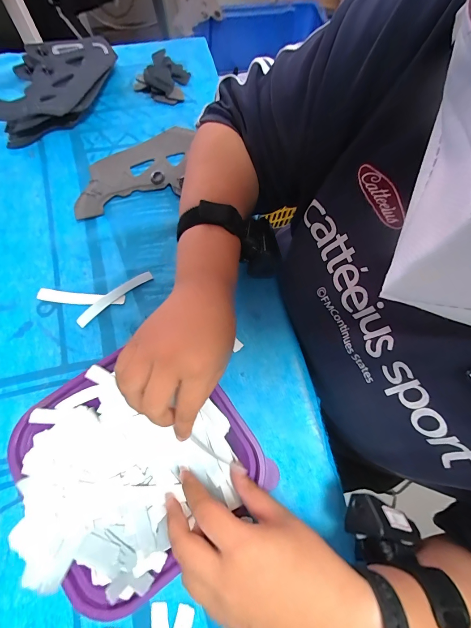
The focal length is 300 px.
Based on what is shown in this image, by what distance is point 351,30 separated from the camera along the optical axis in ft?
0.709

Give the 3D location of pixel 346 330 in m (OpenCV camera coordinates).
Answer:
(0.106, 0.016, 0.284)

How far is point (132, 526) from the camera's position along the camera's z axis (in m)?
0.253

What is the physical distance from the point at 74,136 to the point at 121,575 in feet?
1.765

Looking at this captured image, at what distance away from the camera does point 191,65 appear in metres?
0.503

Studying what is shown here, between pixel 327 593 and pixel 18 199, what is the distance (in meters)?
0.527

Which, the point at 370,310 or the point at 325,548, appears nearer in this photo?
the point at 325,548

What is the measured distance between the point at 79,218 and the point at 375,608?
462mm

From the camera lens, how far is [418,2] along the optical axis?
184 millimetres

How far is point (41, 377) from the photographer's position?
322mm

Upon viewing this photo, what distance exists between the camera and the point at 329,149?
0.248 meters

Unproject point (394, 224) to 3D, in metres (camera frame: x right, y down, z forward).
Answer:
(0.129, -0.072, 0.240)

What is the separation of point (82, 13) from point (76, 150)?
4.823ft

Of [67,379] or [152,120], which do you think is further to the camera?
[152,120]

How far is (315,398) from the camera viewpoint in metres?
0.323

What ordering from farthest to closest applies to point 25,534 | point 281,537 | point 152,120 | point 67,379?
point 152,120, point 67,379, point 25,534, point 281,537

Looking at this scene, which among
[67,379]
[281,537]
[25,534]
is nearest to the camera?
[281,537]

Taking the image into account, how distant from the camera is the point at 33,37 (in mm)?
1140

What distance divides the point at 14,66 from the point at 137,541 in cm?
69.3

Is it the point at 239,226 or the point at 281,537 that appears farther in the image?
the point at 239,226

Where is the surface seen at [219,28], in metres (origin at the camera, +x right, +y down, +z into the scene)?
(-0.054, -0.934, 0.972)

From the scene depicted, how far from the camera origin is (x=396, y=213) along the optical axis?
0.236 m

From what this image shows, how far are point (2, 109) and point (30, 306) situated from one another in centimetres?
28.8
